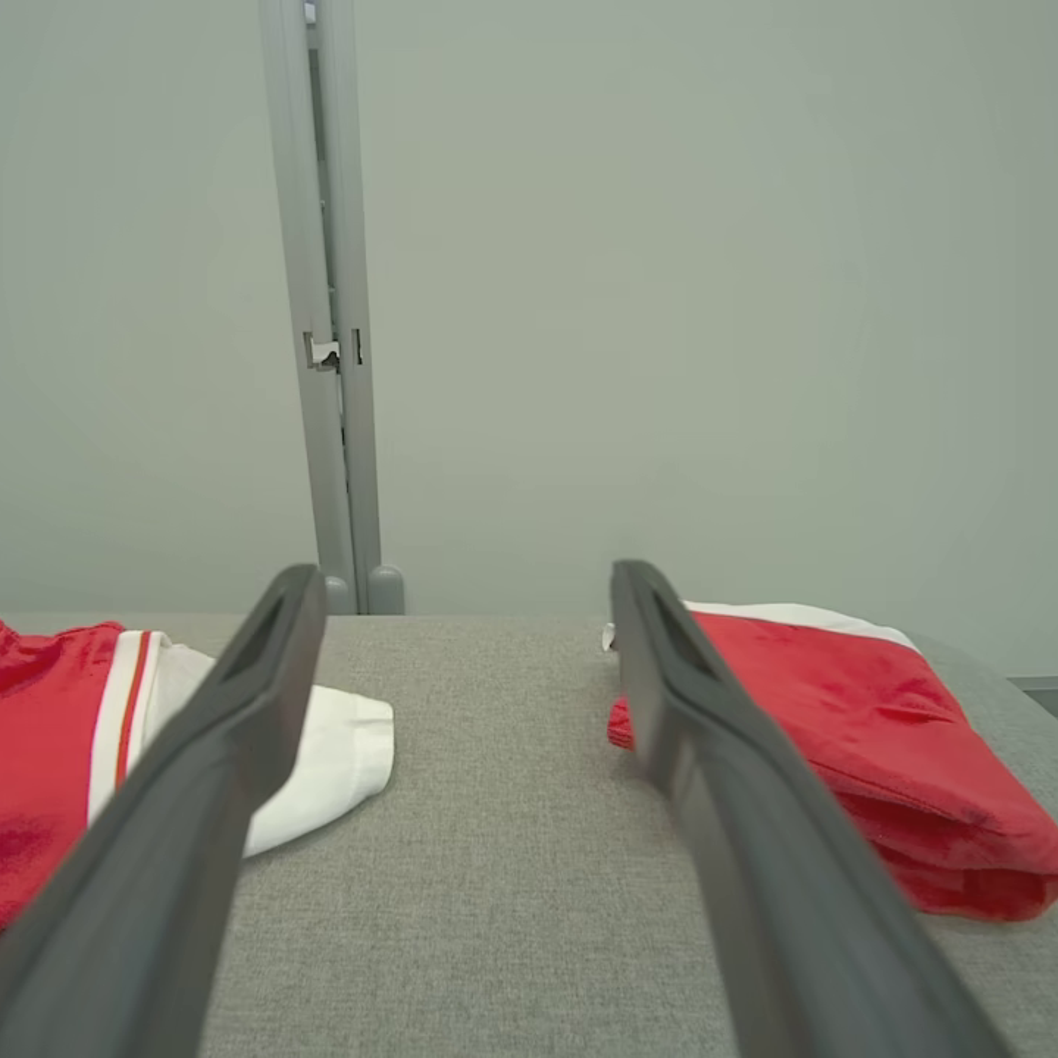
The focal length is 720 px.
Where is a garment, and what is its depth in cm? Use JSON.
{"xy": [830, 670], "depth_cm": 33.8}
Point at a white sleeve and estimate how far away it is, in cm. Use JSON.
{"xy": [347, 747], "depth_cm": 30.6}
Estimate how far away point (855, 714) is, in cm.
31.5
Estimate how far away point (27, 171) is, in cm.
62.0
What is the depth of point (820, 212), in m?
0.638
